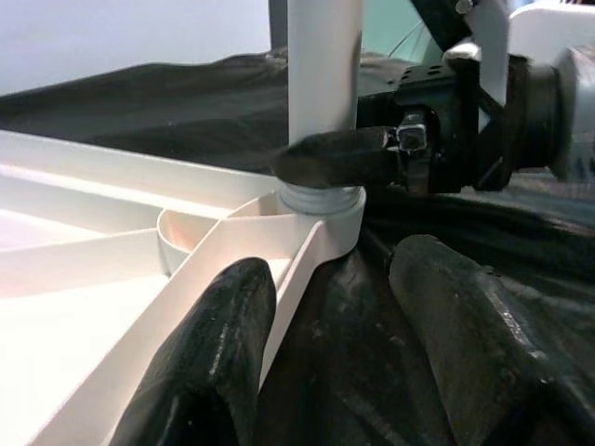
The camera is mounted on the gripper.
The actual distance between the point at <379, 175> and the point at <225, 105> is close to 28.5 cm.
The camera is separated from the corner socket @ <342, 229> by 20.5 cm.
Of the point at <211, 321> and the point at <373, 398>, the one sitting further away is the point at <373, 398>.
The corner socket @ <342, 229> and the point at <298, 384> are 8.4 cm apart.
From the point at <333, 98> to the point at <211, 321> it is 13.3 cm.
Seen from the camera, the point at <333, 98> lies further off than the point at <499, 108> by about 2.4 cm.
